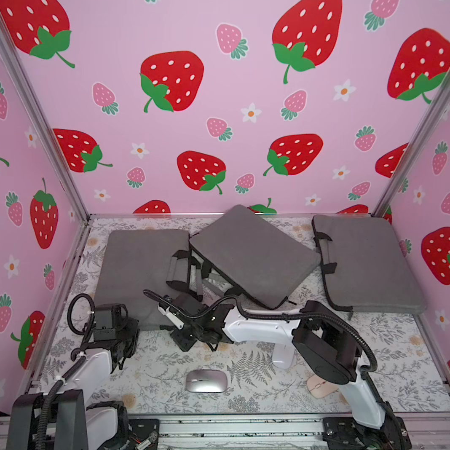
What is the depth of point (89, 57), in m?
0.83
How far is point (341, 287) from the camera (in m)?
1.00
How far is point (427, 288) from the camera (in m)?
0.99
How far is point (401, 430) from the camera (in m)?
0.76
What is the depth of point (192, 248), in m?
1.09
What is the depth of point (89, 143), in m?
1.03
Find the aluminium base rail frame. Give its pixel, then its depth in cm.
(186, 437), 76.8 cm
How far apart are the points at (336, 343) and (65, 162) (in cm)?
101.5
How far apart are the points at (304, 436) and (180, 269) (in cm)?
58.1
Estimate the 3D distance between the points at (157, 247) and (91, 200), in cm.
35.1
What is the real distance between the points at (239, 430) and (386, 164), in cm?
99.2
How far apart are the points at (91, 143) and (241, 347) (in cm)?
81.5
